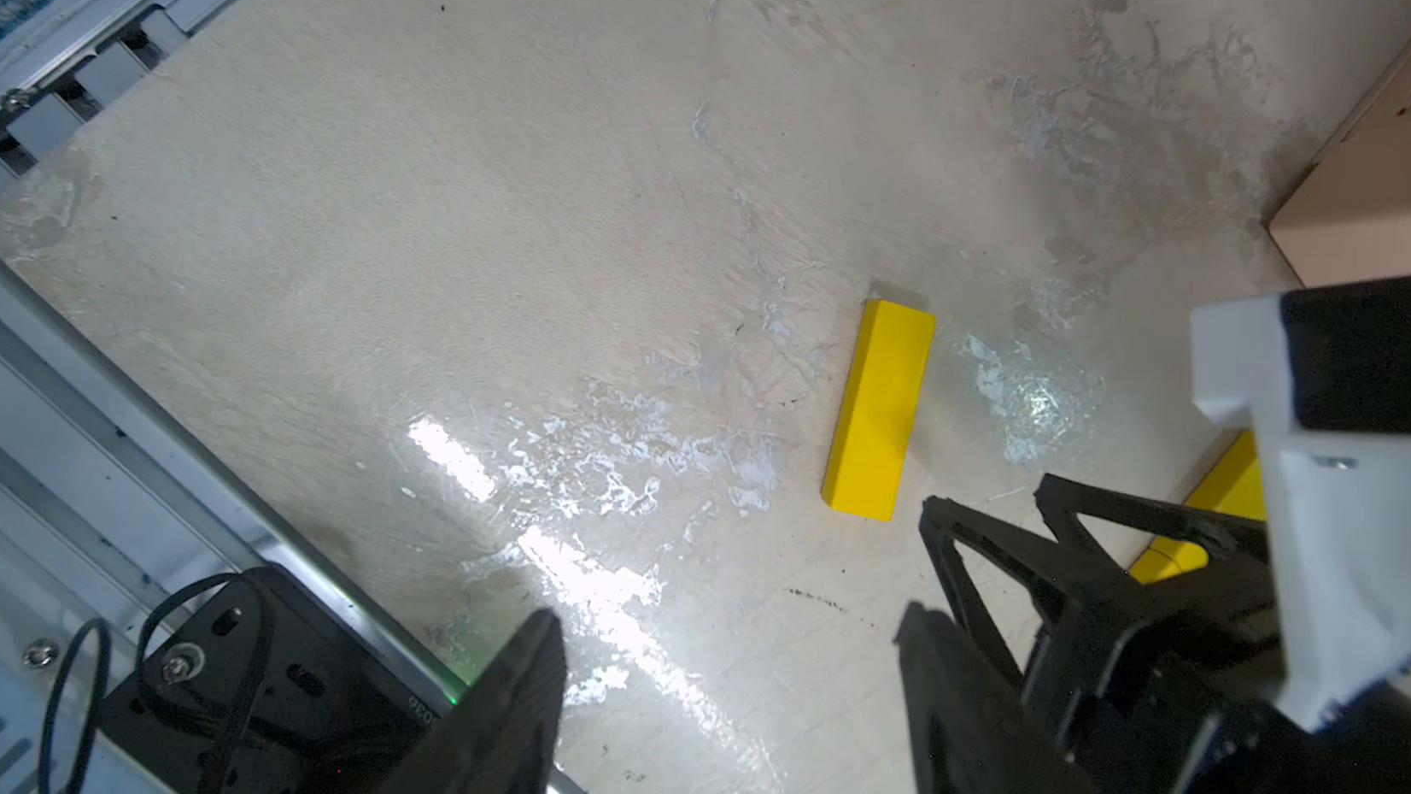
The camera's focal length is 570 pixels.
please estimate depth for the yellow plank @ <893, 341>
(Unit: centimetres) 25.6 cm
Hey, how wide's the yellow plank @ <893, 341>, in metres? 0.034 m
